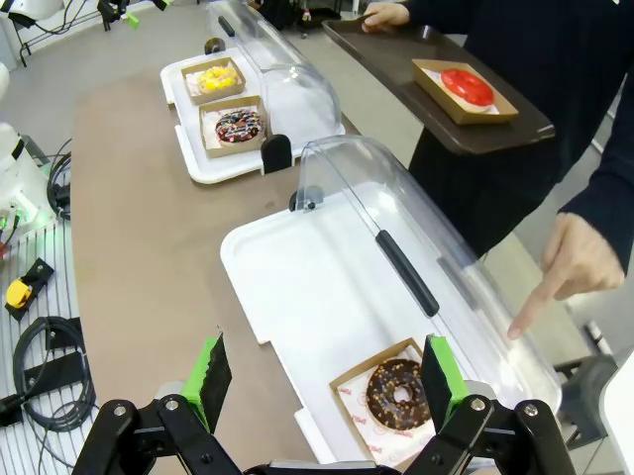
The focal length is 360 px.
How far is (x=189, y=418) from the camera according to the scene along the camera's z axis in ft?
0.283

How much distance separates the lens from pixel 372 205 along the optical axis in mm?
382

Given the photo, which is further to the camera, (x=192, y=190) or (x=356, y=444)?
(x=192, y=190)

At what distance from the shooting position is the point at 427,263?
1.141ft

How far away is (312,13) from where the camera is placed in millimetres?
2631

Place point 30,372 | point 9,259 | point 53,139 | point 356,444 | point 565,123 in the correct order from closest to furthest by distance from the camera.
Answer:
point 356,444 → point 565,123 → point 30,372 → point 9,259 → point 53,139

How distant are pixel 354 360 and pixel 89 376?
48.6 centimetres

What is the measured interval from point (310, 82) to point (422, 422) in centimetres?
53.5

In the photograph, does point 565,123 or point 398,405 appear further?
point 565,123

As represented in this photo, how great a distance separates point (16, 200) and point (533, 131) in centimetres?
102.1

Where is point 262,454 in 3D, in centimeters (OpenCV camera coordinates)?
(-7.0, 26.4, 39.7)

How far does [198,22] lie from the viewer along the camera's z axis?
8.971 ft

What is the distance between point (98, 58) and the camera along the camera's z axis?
2.401 metres

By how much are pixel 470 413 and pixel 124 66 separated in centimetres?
309.6

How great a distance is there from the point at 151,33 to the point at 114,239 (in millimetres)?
3096

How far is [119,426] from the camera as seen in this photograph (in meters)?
0.079

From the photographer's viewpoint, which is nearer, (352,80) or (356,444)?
(356,444)

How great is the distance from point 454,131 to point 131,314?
0.513 meters

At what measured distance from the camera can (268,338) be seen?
0.455 meters

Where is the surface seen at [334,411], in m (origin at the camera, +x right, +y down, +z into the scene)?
(0.022, 0.212, 0.427)

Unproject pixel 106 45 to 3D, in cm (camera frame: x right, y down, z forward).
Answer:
(-195.9, -187.2, 253.8)

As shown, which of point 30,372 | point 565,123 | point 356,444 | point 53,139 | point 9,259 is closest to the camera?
point 356,444

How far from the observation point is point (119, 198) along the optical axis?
0.588 meters
